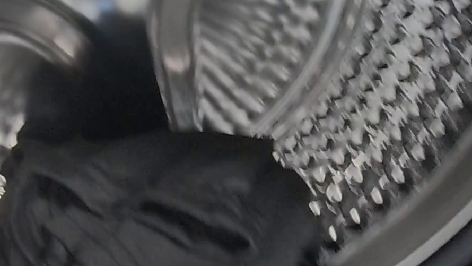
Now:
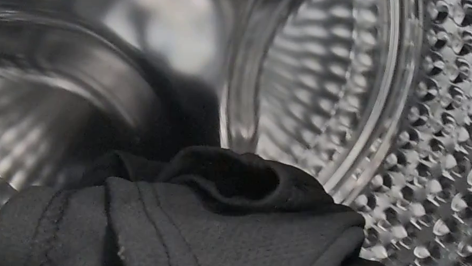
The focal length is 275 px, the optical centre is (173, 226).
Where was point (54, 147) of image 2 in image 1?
[11, 91]
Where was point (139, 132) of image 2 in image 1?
[80, 72]
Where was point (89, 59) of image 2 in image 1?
[31, 16]
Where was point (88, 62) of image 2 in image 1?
[30, 19]
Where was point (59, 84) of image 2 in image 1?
[6, 39]
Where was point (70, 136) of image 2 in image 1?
[23, 79]
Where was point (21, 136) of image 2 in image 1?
out of view
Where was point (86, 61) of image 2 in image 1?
[28, 18]
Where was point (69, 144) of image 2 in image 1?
[21, 91]
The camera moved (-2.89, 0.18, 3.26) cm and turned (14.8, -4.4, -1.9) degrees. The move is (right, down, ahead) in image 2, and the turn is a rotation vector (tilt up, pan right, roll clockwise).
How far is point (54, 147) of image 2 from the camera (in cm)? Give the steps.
In image 1: (11, 91)
Lens distortion: too large to triangulate
Depth by eye ≈ 20.5 cm
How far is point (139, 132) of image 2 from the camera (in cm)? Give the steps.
In image 1: (80, 72)
Lens distortion: too large to triangulate
Depth by eye ≈ 18.8 cm
